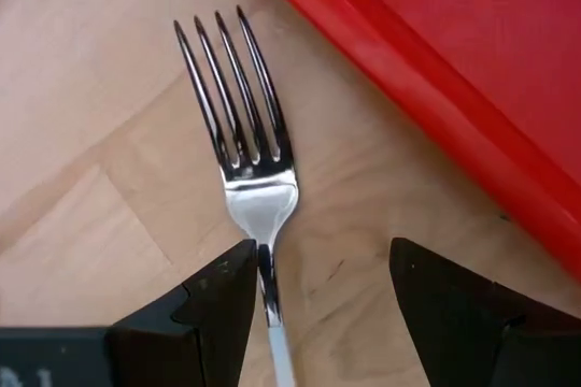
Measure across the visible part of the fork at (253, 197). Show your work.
Actual size: about 2.6 cm
Edge pixels: (227, 205), (297, 185)
Apparent size = sqrt((297 - 227)^2 + (205 - 185)^2) = 73 px
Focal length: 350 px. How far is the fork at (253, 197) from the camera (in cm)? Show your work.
Depth = focal length * actual size / apparent size = 350 * 2.6 / 73 = 12.5 cm
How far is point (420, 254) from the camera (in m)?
0.091
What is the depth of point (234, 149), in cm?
12.2
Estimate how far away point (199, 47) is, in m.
0.121
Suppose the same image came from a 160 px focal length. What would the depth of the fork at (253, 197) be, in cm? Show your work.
Depth = focal length * actual size / apparent size = 160 * 2.6 / 73 = 5.7 cm
